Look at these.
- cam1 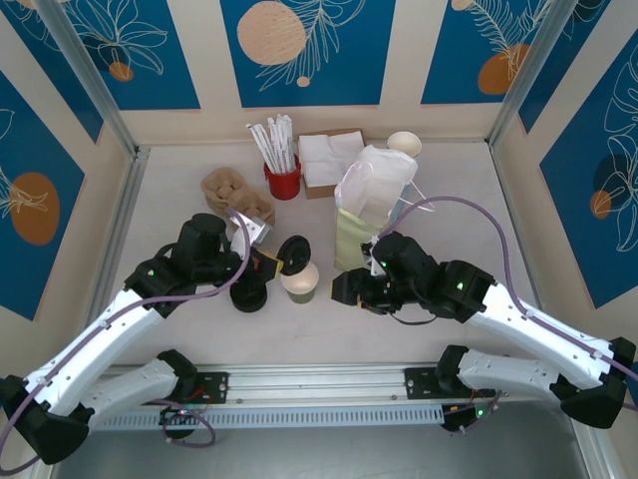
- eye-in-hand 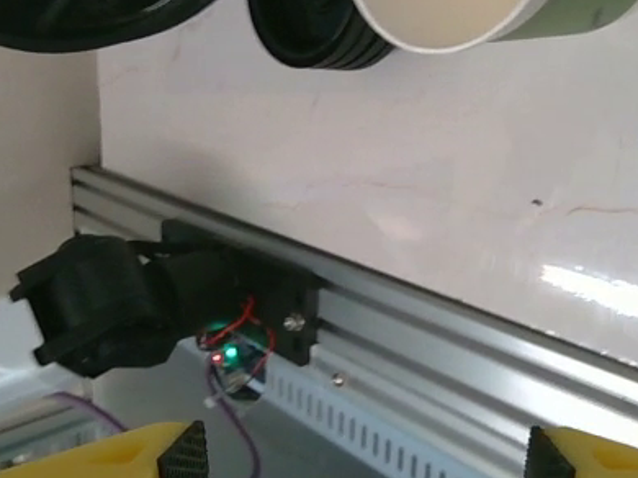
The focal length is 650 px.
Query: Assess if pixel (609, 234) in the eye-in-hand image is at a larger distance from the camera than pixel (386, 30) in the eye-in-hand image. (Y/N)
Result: Y
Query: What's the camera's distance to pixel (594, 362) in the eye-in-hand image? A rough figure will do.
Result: roughly 299mm
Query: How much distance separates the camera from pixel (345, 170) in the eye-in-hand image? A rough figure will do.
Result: roughly 404mm
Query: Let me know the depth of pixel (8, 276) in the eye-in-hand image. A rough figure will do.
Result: roughly 716mm
